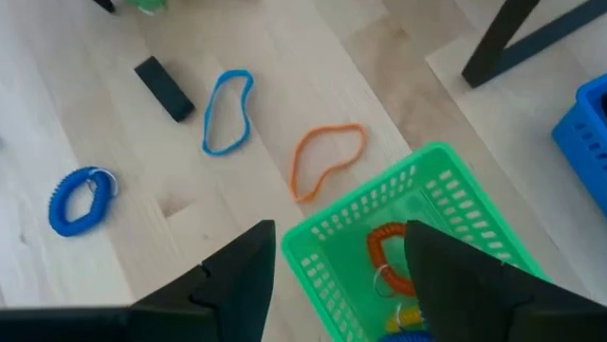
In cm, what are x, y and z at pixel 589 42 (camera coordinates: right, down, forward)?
(21.5, -9.6, 25.1)

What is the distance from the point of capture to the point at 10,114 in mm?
301

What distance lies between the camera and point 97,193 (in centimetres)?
26.9

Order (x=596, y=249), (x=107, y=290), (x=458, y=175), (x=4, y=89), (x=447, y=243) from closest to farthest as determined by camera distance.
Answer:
(x=447, y=243)
(x=458, y=175)
(x=596, y=249)
(x=107, y=290)
(x=4, y=89)

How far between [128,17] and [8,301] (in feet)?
0.819

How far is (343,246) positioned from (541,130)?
0.547ft

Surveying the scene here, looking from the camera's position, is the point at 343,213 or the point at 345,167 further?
the point at 345,167

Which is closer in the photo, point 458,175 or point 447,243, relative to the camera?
point 447,243

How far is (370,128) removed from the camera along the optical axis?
25.9 centimetres

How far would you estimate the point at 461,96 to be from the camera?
25.5 centimetres

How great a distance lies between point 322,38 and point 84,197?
9.04 inches

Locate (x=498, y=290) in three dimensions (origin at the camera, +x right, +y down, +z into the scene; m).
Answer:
(0.037, 0.023, 0.063)

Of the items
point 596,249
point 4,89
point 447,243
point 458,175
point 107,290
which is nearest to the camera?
point 447,243

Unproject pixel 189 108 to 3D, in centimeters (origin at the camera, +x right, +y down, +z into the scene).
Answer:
(-9.0, -4.9, 27.4)

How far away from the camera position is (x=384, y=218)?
243mm

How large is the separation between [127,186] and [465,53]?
0.284m

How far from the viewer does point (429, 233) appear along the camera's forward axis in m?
0.093

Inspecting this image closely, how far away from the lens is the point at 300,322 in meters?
0.238

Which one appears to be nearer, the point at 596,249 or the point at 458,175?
the point at 458,175

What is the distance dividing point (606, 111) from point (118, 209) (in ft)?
1.143

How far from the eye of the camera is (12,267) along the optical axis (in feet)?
0.894

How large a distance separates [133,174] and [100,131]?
0.049m

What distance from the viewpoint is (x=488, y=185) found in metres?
0.240
